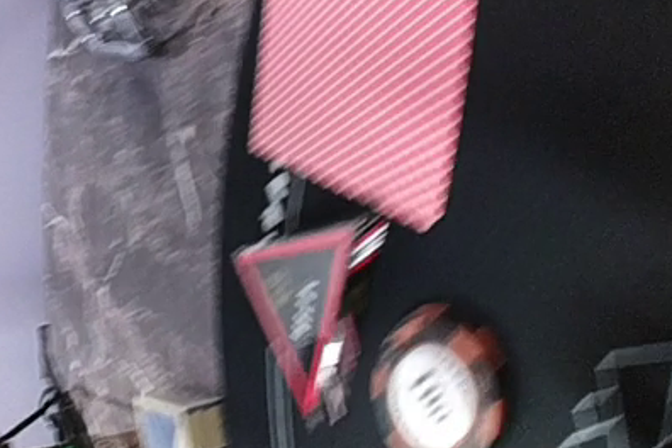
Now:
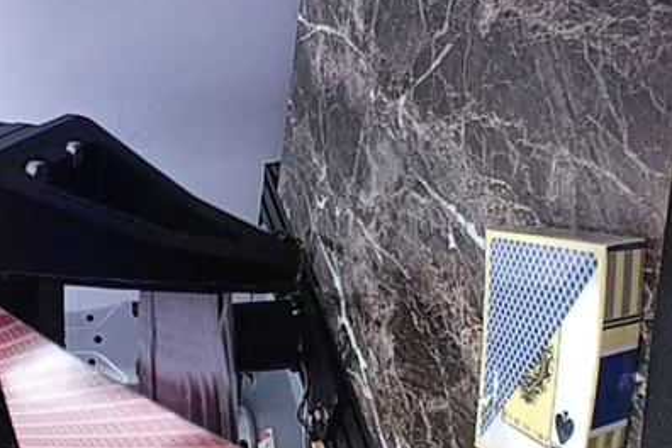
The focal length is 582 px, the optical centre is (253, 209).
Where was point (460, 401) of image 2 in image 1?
out of view
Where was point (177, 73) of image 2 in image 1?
out of view
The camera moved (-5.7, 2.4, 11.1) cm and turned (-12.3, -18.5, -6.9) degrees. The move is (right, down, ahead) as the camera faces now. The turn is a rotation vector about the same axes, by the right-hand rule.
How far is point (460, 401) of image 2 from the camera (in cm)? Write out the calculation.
In image 1: out of view, so can't triangulate
Depth ≈ 26.2 cm
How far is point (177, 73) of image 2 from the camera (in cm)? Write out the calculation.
In image 1: out of view, so can't triangulate
Depth ≈ 56.3 cm
